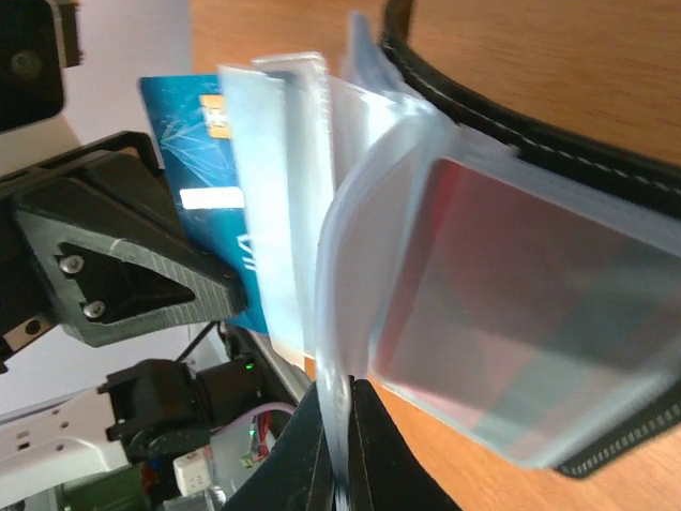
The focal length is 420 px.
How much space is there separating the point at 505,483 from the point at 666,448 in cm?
8.4

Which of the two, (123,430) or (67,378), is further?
(67,378)

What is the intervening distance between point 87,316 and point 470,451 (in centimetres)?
19.4

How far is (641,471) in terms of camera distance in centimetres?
15.1

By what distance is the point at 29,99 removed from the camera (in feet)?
0.48

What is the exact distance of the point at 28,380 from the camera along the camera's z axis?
2.168 feet

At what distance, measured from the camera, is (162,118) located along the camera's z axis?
112 millimetres

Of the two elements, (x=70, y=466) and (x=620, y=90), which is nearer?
(x=620, y=90)

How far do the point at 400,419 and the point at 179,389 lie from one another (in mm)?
234

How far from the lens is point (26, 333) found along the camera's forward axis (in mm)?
163

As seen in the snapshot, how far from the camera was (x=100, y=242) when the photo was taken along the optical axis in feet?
0.44

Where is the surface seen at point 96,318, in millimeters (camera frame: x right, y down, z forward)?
(-92, 24, 158)

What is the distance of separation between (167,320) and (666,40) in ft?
0.59

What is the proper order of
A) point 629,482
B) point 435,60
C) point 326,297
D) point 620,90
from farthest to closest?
point 435,60 > point 629,482 > point 620,90 > point 326,297

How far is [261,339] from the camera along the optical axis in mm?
459

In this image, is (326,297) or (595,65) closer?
(326,297)

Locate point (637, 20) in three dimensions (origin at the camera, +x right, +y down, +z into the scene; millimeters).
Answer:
(90, -71, 127)

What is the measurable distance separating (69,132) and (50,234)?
0.193 feet

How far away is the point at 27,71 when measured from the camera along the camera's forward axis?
139 millimetres

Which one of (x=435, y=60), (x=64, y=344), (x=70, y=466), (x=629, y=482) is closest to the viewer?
(x=629, y=482)

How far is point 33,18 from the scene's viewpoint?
132mm

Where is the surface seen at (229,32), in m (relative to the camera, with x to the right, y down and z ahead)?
(-0.103, -0.207, 0.386)

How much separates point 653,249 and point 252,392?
412mm
